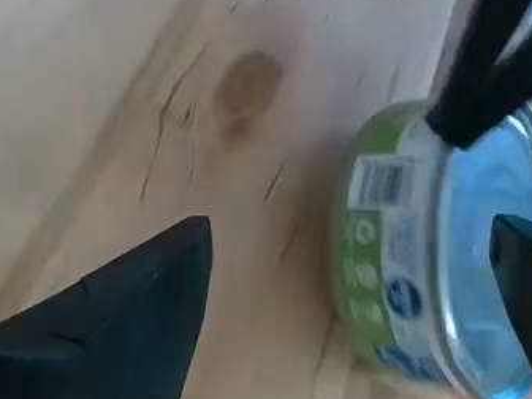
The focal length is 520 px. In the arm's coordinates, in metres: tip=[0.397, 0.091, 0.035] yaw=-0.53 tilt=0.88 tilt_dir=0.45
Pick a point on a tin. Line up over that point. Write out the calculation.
Tin: at (452, 260)
Going straight down, the gripper lands at: (261, 257)
Gap right in the picture ~ 0.024 m
Gap up in the picture ~ -0.004 m
Picture right, in the arm's axes = (cos(yaw), sin(yaw)) = (cos(-0.53), sin(-0.53)) = (0.863, -0.506)
Picture up, in the arm's axes = (-sin(yaw), cos(yaw)) = (0.506, 0.863)
Move = gap right * picture right + gap up * picture up = 0.024 * (0.863, -0.506) + (-0.004) * (0.506, 0.863) = (0.019, -0.016) m
New position = tip + move = (0.397, 0.091) + (0.019, -0.016) = (0.416, 0.075) m
Distance to move = sqrt(0.019**2 + (-0.016)**2) = 0.025 m
Lined up already (within 0.02 m)? 0.025 >= 0.02, so no
